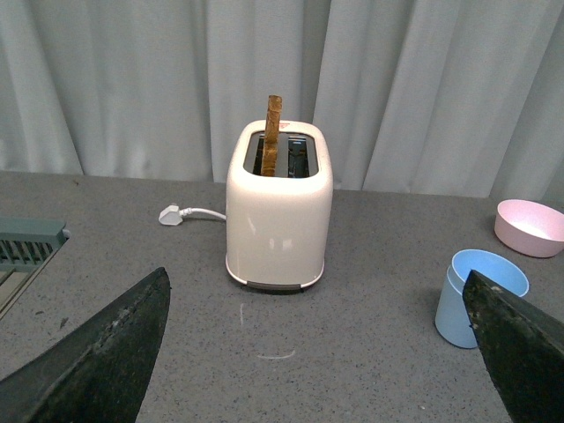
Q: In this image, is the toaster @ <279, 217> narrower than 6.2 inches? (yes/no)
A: yes
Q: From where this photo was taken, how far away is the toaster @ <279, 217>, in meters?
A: Somewhere near 0.400 meters.
